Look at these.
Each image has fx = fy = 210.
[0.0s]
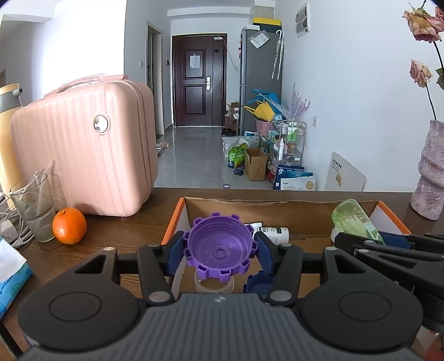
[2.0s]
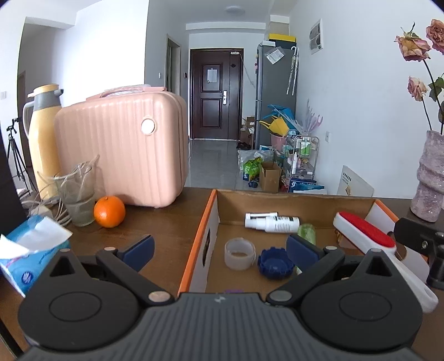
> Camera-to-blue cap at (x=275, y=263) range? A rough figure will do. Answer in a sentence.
I'd say 269 millimeters.
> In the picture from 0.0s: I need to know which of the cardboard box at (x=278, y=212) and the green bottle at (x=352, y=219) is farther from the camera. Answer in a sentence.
I'd go with the cardboard box.
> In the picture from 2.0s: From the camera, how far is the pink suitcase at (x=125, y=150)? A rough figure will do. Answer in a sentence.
Its depth is about 363 millimeters.
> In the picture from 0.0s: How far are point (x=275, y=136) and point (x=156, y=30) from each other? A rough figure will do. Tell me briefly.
roughly 2888 millimeters
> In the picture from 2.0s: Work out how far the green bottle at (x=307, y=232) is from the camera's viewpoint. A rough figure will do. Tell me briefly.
310 millimeters, roughly.
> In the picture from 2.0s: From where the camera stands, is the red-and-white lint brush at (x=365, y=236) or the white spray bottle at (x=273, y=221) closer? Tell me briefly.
The red-and-white lint brush, I think.
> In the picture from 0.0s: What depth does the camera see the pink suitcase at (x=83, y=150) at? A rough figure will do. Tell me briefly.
Somewhere near 272 millimeters.
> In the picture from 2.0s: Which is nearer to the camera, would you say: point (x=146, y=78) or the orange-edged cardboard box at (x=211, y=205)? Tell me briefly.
Going with the orange-edged cardboard box at (x=211, y=205).
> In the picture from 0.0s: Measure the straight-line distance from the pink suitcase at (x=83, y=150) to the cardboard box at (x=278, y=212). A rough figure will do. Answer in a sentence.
I get 315 millimeters.
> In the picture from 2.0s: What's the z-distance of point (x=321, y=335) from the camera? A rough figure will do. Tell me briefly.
Roughly 39 millimeters from the viewpoint.
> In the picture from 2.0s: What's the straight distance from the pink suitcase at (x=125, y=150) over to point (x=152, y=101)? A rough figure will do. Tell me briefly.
108 millimeters or so.
